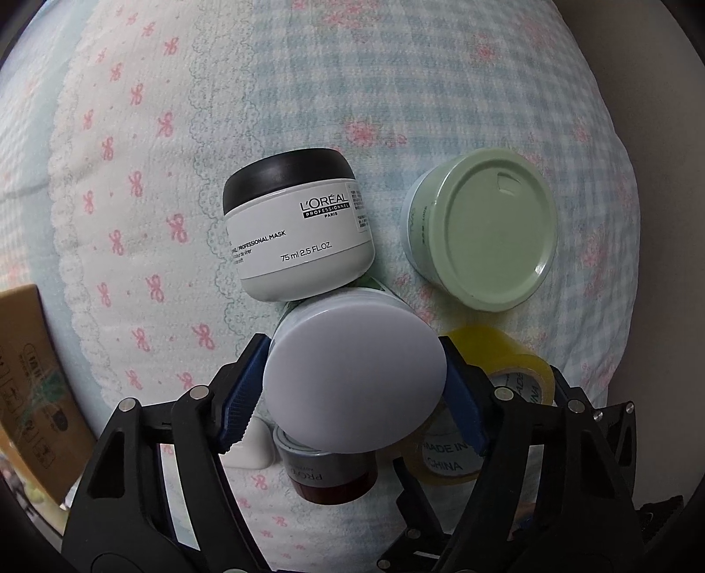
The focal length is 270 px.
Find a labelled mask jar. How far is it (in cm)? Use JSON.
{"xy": [297, 223], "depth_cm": 8.0}
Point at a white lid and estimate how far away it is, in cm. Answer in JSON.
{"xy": [356, 369], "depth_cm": 8.4}
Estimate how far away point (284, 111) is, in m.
0.116
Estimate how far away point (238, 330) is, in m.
0.132
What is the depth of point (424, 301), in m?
0.138
